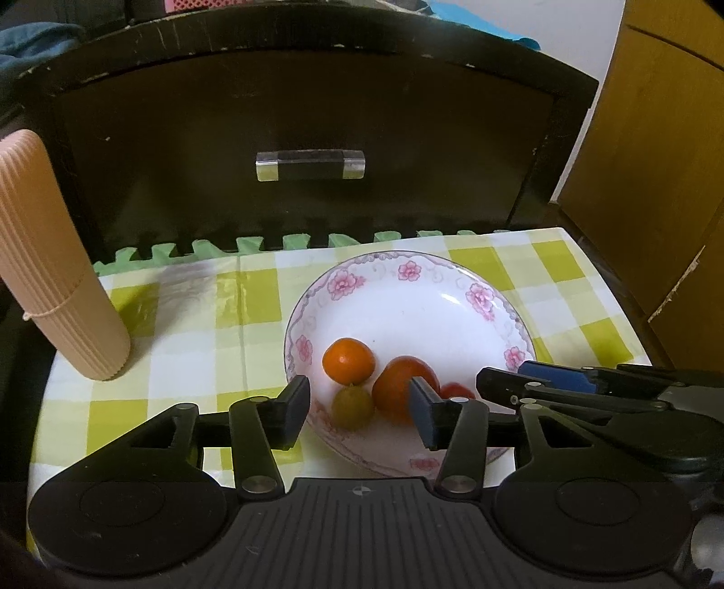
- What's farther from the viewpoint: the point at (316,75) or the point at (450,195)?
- The farther one is the point at (450,195).
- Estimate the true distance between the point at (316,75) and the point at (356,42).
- It comes to 41mm.
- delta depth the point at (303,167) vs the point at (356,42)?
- Roughly 64mm farther from the camera.
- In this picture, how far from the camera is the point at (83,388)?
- It's roughly 198mm from the lens.
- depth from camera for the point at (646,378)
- I'd estimate 123mm.
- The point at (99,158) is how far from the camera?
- Somewhere near 212mm.
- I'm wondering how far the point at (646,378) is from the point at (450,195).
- It's about 257mm.
